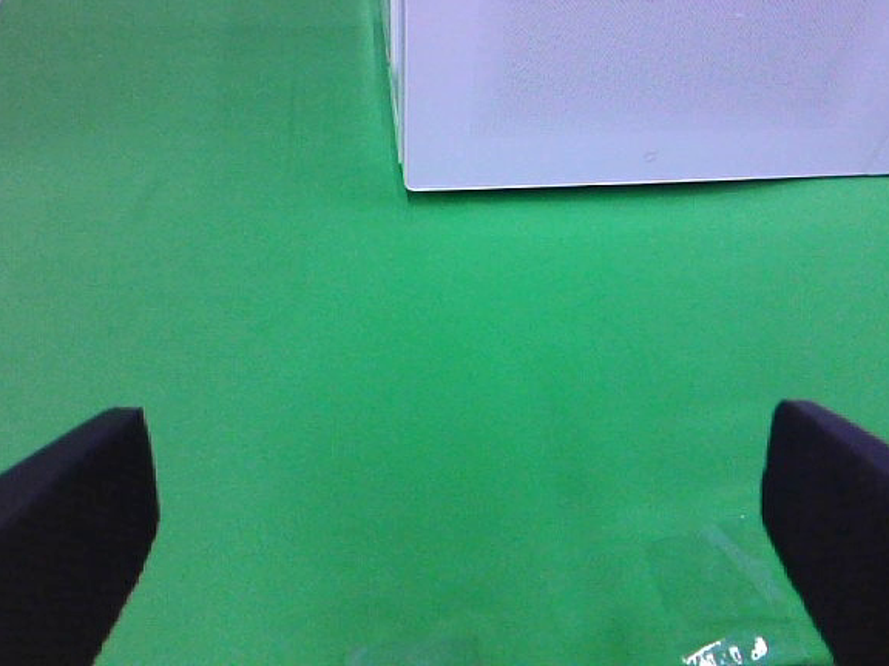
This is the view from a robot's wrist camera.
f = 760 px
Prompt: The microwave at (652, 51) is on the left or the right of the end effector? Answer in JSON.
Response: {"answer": "right"}

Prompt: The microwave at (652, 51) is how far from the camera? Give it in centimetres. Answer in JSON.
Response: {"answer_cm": 45.6}

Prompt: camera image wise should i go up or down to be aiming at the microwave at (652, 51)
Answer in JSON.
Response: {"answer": "up"}

